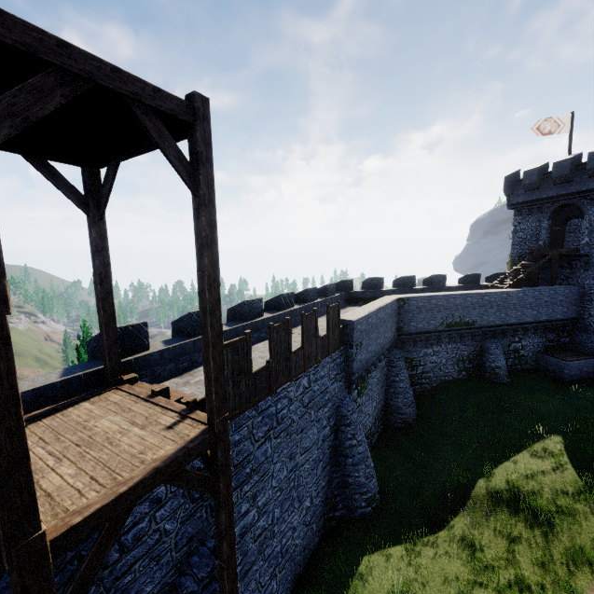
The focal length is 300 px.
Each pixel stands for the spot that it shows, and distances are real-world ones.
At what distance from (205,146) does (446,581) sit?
1503cm

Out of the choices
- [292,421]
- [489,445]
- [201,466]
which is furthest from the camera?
[489,445]

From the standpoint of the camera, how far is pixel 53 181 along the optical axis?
658 centimetres

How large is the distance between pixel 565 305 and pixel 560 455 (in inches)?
583

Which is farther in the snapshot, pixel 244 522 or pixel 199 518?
pixel 244 522

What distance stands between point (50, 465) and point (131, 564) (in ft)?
8.60

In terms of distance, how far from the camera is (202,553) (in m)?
6.94

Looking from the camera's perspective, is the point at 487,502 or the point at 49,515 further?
the point at 487,502

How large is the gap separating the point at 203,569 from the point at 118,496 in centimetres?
420

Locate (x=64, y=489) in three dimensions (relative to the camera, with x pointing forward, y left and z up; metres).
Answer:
(4.40, 3.44, -2.85)

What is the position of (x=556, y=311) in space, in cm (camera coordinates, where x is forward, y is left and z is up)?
(2379, -2059, -120)

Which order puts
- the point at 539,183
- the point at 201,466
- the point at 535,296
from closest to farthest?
1. the point at 201,466
2. the point at 535,296
3. the point at 539,183

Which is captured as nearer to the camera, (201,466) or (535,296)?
(201,466)

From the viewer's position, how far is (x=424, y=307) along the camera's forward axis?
2098 centimetres

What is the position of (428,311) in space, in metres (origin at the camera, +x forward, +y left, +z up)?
(21.10, -9.27, -1.06)

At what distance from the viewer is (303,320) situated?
1055 centimetres

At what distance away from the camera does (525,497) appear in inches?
494

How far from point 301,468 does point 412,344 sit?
13697 mm

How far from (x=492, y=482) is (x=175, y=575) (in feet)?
45.2

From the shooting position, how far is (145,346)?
9.68 metres

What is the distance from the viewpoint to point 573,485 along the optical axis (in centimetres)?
1246

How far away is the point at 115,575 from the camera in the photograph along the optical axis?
5.43 meters

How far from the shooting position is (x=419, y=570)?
10921 millimetres
